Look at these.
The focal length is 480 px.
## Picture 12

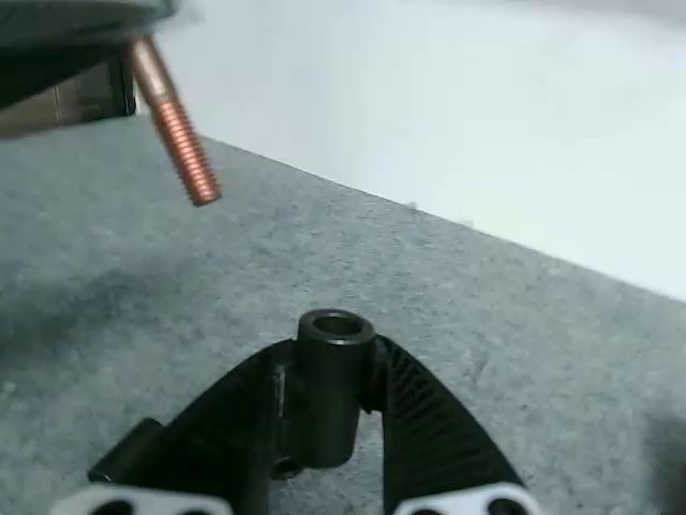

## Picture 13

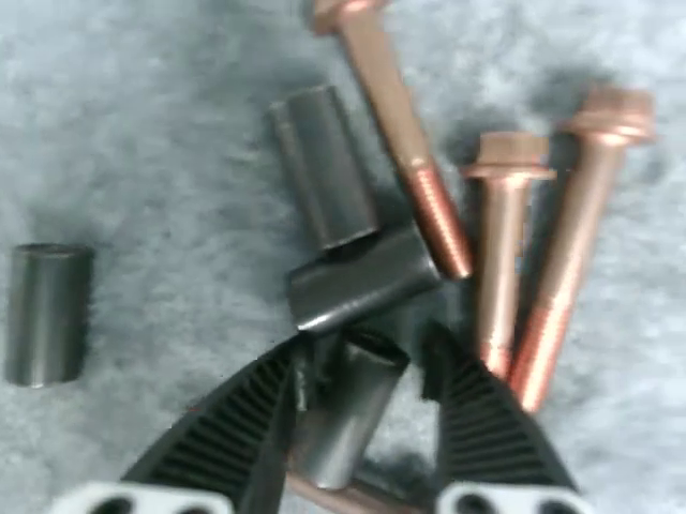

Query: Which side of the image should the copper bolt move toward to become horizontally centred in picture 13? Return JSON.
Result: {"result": "left"}
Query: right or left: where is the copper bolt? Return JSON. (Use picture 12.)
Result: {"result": "left"}
